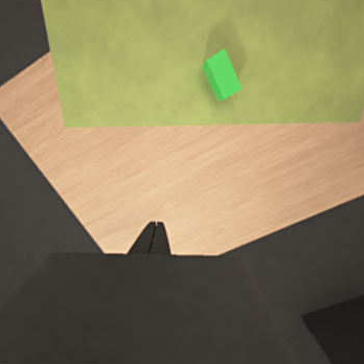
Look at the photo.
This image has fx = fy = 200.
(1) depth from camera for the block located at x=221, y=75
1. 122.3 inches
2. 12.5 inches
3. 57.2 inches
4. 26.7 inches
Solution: 2
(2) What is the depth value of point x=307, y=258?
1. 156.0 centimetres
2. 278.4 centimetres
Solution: 1
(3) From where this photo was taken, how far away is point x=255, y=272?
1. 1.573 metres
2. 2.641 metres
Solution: 1
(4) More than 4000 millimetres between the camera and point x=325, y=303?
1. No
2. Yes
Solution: 1
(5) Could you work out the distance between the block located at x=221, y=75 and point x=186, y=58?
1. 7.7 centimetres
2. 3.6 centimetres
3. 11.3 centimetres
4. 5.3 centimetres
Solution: 1
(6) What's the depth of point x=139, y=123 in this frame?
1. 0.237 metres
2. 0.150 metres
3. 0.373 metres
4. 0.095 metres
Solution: 3
